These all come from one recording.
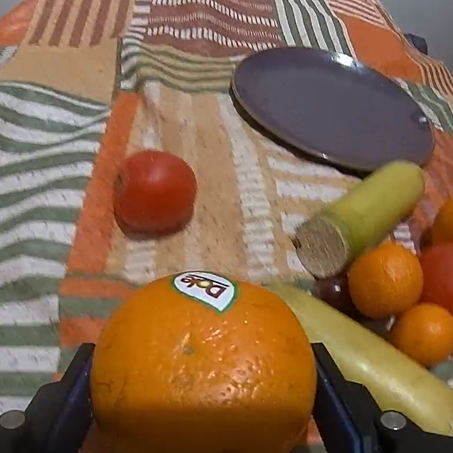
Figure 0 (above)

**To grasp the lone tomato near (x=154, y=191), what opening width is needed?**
about 44 mm

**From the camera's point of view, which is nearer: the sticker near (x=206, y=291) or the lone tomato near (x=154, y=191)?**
the sticker

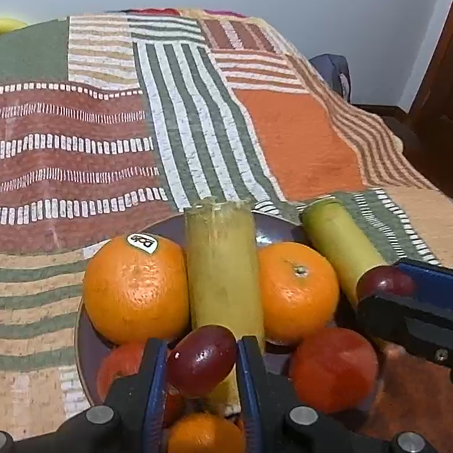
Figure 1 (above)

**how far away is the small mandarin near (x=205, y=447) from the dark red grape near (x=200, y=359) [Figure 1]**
about 61 mm

